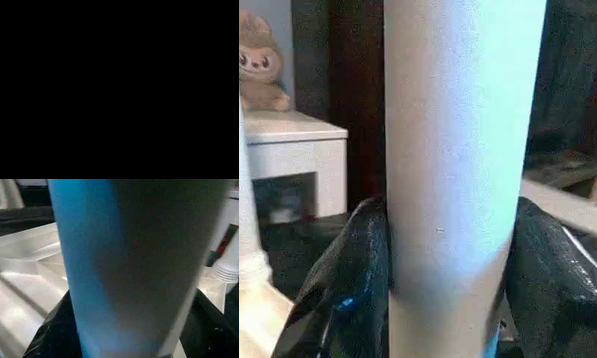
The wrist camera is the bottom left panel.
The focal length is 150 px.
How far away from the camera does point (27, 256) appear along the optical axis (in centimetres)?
33.8
